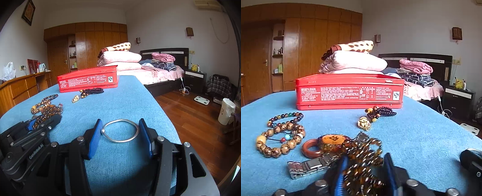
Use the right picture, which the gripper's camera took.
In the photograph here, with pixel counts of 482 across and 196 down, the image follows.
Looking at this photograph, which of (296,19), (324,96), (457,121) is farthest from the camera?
(296,19)

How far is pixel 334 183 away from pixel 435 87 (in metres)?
2.224

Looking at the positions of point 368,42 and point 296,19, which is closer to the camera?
point 368,42

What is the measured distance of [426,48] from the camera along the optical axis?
250.2 cm

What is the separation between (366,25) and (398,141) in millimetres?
4383

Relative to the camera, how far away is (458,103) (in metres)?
1.744

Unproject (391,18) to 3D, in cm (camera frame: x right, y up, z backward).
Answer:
(73.4, 211.1, -310.2)

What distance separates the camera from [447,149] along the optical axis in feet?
0.453

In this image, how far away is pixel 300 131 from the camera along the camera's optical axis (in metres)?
0.162

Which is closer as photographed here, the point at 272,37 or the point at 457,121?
the point at 457,121

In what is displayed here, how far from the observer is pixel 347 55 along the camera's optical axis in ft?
4.220

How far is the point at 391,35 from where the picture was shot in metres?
3.199

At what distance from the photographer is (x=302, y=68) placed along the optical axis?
10.852 ft

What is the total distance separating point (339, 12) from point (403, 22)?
1.902 meters

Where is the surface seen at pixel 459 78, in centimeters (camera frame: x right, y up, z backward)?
(173.5, 42.5, -201.6)

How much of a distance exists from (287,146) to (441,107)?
228.2cm

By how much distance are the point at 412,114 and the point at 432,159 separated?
0.152 m

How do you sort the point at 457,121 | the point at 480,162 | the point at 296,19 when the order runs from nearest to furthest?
the point at 480,162, the point at 457,121, the point at 296,19

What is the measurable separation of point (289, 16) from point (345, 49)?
2.773 metres

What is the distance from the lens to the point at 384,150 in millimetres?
141

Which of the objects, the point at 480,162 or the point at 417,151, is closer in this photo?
the point at 480,162

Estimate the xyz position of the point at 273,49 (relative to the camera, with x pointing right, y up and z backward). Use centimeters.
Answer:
(-227.2, 137.3, -294.6)

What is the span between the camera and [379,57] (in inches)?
140.69
